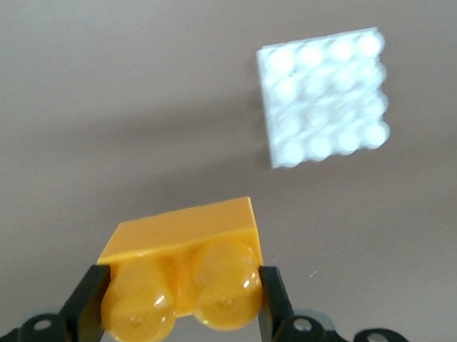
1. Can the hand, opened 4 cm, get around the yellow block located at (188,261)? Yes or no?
no
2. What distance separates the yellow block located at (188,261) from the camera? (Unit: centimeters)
14.7
